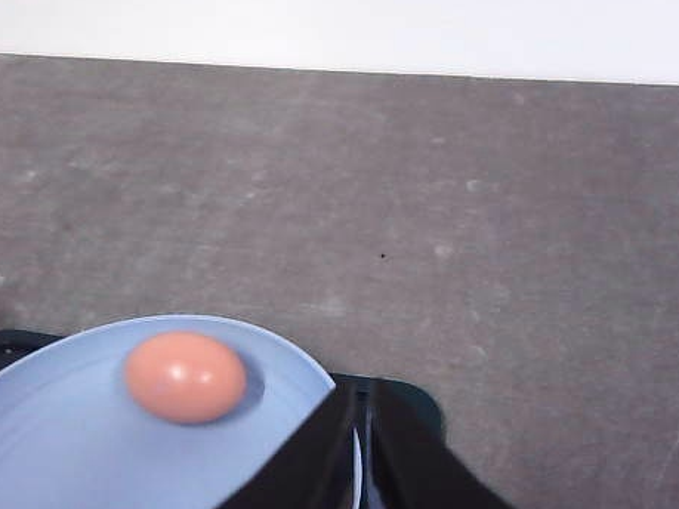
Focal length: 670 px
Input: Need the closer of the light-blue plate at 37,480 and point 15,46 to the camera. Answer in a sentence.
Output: The light-blue plate at 37,480 is closest.
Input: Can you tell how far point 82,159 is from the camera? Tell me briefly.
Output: 22.3 in from the camera.
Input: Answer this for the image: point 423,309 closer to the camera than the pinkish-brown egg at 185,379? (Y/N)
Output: N.
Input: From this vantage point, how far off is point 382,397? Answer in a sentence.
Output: Its depth is about 4.7 in.
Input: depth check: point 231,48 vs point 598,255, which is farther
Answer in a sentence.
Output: I'd go with point 231,48.
